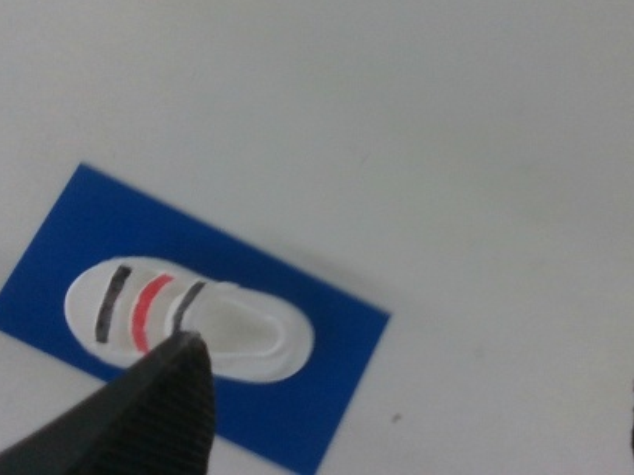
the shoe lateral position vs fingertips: left by 11.9 cm
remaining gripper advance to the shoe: 22.7 cm
